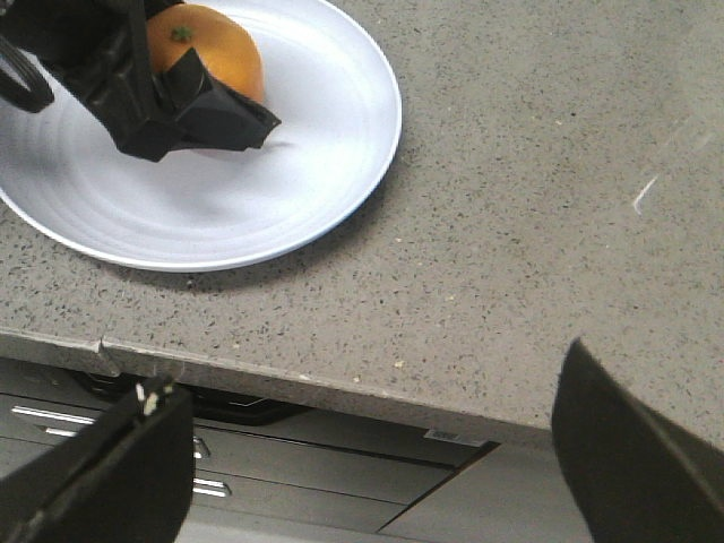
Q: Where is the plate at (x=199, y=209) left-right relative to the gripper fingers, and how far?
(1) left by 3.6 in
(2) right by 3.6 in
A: (1) left by 3.6 in
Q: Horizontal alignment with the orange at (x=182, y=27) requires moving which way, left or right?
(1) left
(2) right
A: (1) left
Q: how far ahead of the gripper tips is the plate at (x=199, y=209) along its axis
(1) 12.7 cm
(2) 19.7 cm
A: (2) 19.7 cm
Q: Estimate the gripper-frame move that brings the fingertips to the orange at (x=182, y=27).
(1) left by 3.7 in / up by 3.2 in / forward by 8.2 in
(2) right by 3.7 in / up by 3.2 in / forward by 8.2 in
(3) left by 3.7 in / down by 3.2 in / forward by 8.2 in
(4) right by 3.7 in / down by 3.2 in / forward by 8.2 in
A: (1) left by 3.7 in / up by 3.2 in / forward by 8.2 in
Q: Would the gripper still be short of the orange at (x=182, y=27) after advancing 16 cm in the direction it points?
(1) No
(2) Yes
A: (2) Yes
